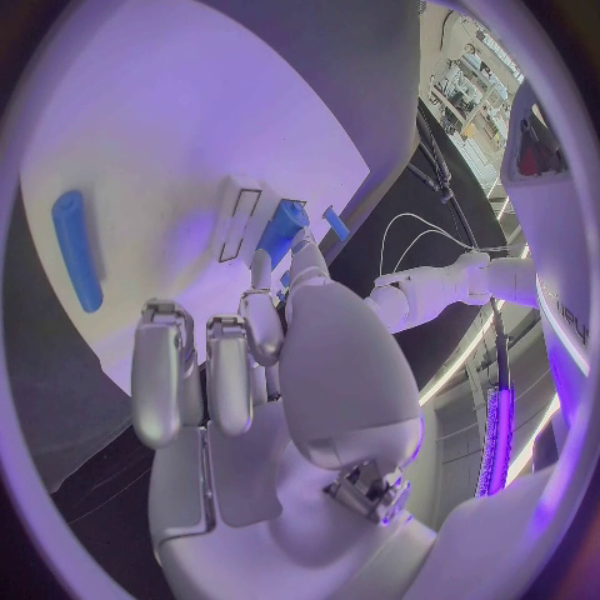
<question>what depth is the block near x=283, y=230 at
I need it in mm. No need to be exact. Digits only.</question>
<answer>124</answer>
<question>Could you figure out which of pixel x=344, y=278 and pixel x=186, y=261 is farther away?</question>
<answer>pixel x=344, y=278</answer>
<question>please estimate depth for pixel x=193, y=266
I need it in mm. No need to be exact. Digits only.</question>
<answer>122</answer>
<question>Which has the lower depth value, pixel x=441, y=298 or pixel x=428, y=428?</question>
<answer>pixel x=441, y=298</answer>
<question>depth from camera for pixel x=379, y=284
I need it in mm. No need to be exact. Digits only.</question>
<answer>351</answer>
